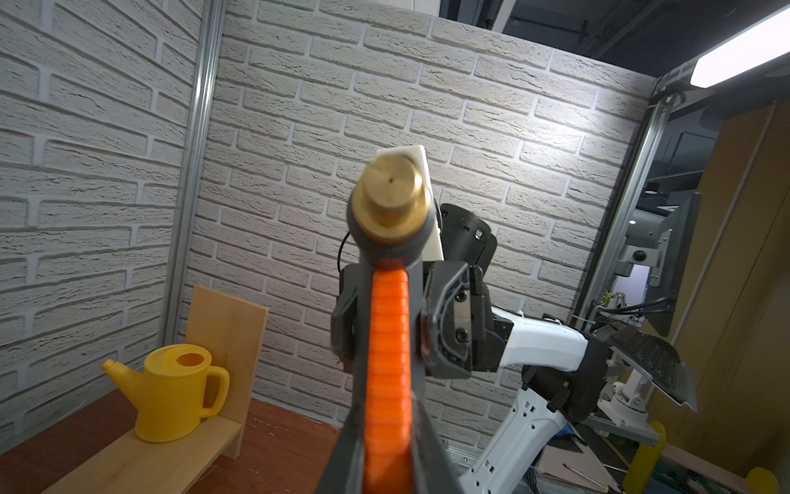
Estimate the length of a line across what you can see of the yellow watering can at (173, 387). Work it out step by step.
True size ≈ 14.6 cm
Edge pixels: (155, 350), (194, 429)
Size in pixels = √((194 - 155)² + (429 - 350)²) = 88 px
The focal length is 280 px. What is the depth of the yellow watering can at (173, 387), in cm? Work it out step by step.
Distance = focal length · true size / size in pixels = 280 · 14.6 / 88 = 46.5 cm
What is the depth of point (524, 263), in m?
0.658
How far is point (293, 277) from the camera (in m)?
0.724
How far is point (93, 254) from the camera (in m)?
0.546
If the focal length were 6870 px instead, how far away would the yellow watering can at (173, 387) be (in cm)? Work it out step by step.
Distance = focal length · true size / size in pixels = 6870 · 14.6 / 88 = 1139.8 cm
